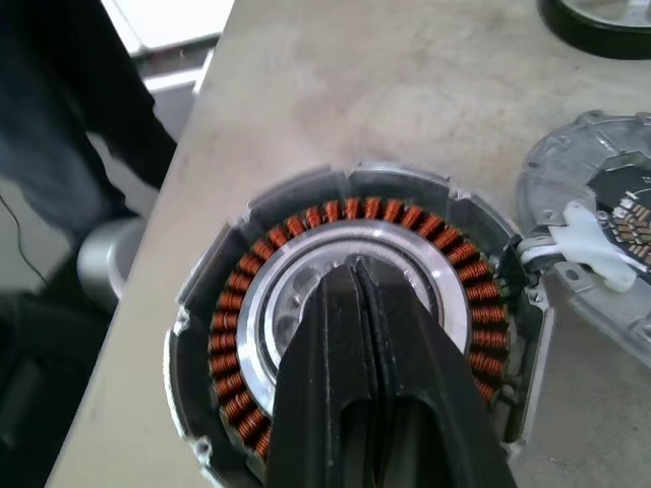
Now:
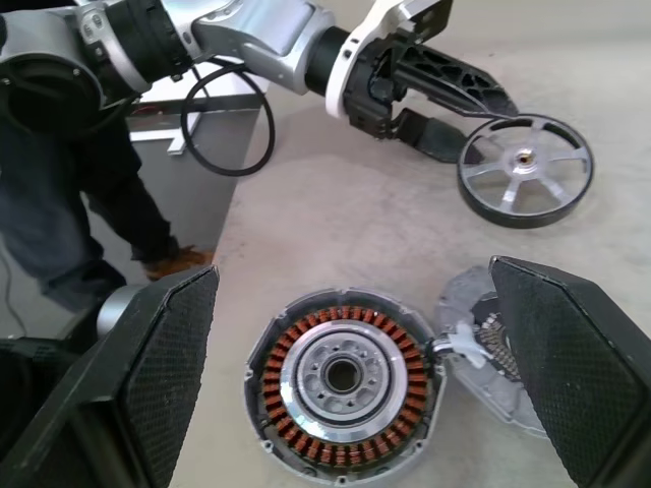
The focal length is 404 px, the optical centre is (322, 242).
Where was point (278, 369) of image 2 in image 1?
[235, 310]
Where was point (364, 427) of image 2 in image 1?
hidden
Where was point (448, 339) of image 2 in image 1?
[550, 236]
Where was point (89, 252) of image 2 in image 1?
[107, 199]
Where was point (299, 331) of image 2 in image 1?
[273, 246]
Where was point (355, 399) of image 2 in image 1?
hidden
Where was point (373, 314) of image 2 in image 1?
[402, 209]
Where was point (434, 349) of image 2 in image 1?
[524, 257]
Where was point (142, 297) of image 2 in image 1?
on the gripper
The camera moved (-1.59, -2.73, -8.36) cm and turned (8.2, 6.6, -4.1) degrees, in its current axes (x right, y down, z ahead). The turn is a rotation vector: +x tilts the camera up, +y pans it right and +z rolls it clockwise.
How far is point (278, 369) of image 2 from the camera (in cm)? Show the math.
Same point in image 1: (235, 310)
Lens distortion: small
Corrected for the turn = (235, 310) rotated by (-8.2, -6.6, 4.1) degrees = (174, 366)
Disparity in x = 174 − 278 = -104 px
Pixels from centre = 174 − 322 = -148 px
Depth = (focal length × move right − pixels from centre × move ahead) / disparity = (404 × (-1.59) − (-148) × (-8.36)) / (-104) = (-642.36 − 1237.28) / (-104) = -1879.64 / (-104) = 18.1 cm
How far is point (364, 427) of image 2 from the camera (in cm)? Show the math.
Same point in image 1: hidden, so can't triangulate
Depth ≈ 15.9 cm
